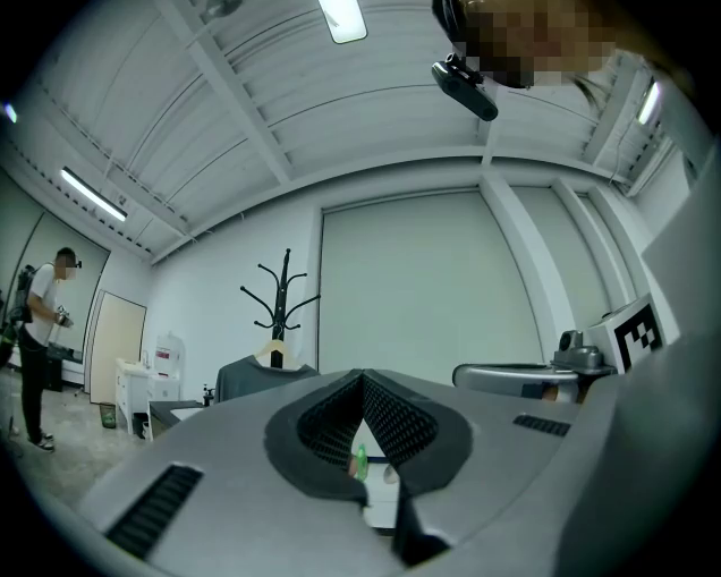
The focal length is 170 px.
1. What distance separates the spot at pixel column 265, row 257 from the camera? (Unit: centimeters) Answer in a sentence.
It's 140.3 centimeters away.
2. Based on this photo, what's the distance between the black coat rack near column 281, row 296 and the spot at pixel column 246, row 328? (Unit: centimeters) Tell me briefly.
68.7 centimeters or so.
3. In three-dimensional space, how far apart are the spot at pixel column 446, row 324 and the spot at pixel column 407, row 311? (Unit: centimeters) Tell me briefly.
About 27.4 centimeters.
